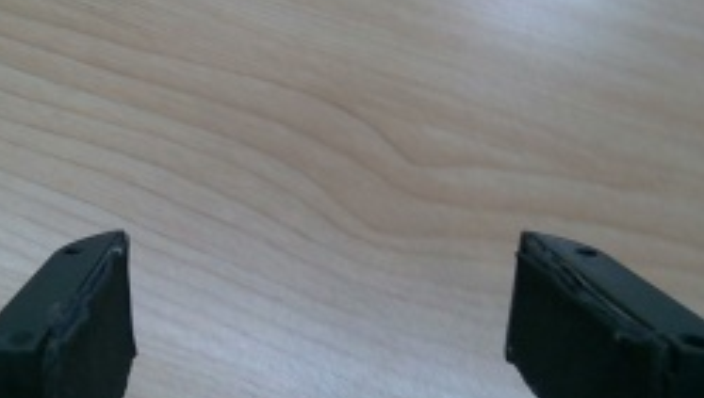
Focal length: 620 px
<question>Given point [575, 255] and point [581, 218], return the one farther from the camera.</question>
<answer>point [581, 218]</answer>
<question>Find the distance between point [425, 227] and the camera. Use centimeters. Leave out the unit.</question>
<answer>16.8</answer>
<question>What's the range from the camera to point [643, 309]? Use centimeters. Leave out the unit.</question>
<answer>7.9</answer>
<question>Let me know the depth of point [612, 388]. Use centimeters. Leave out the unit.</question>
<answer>7.9</answer>
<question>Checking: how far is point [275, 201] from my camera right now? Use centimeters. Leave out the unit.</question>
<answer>16.7</answer>
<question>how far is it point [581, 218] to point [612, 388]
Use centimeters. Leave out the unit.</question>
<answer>10.2</answer>
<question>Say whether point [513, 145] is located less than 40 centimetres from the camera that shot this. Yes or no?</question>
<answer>Yes.</answer>
